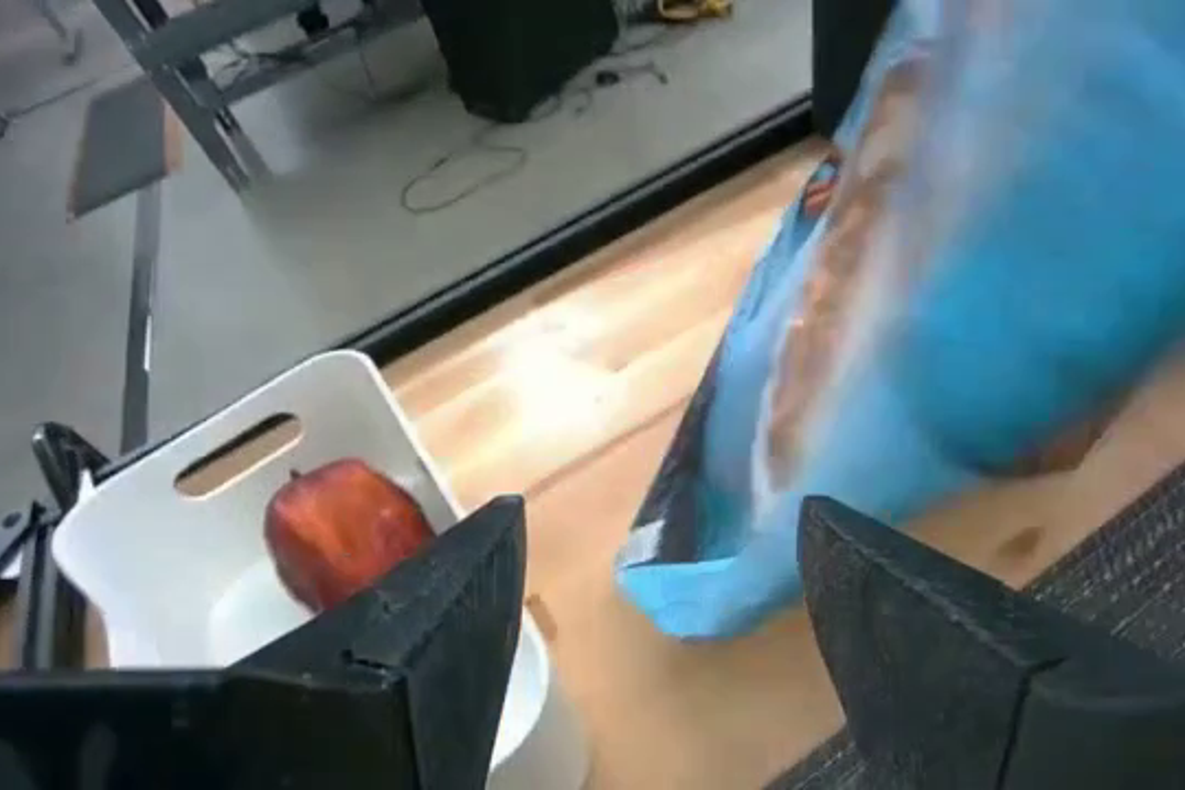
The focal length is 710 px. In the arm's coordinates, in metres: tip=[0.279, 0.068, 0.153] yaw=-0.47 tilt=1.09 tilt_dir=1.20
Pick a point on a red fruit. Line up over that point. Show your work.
Red fruit: pixel (345, 523)
Going straight down, the gripper lands: below the image
Gap right in the image ~ -0.128 m
Gap up in the image ~ 0.083 m
Image right, in the arm's axes = (cos(yaw), sin(yaw)) = (cos(-0.47), sin(-0.47)) = (0.892, -0.453)
Image up, in the arm's axes = (-sin(yaw), cos(yaw)) = (0.453, 0.892)
Move = gap right * image right + gap up * image up = -0.128 * (0.892, -0.453) + 0.083 * (0.453, 0.892) = (-0.077, 0.132) m
Target = tip + move = (0.279, 0.068) + (-0.077, 0.132) = (0.202, 0.200) m
Distance to move = sqrt((-0.077)**2 + 0.132**2) = 0.153 m
Already lined up (within 0.02 m)? 0.153 >= 0.02, so no
